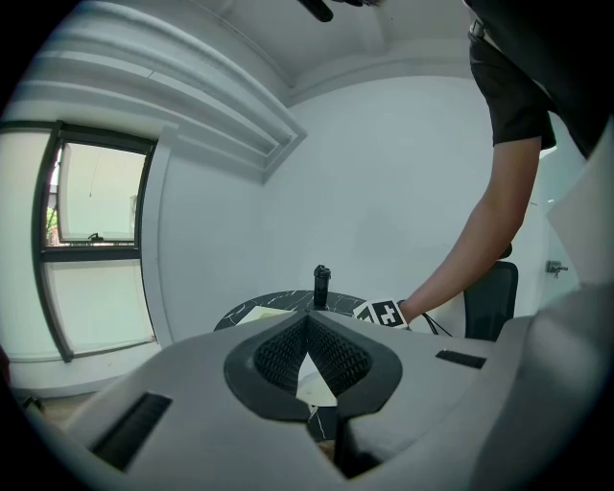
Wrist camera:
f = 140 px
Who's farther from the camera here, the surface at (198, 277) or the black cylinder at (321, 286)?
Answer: The surface at (198, 277).
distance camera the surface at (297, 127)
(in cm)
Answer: About 112.2 cm.
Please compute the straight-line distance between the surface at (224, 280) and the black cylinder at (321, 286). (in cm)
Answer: About 97.4 cm.
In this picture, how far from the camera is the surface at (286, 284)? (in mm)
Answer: About 1370 mm.
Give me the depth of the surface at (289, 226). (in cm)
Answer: About 134.6 cm.
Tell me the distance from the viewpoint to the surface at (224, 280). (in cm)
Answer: About 123.3 cm.
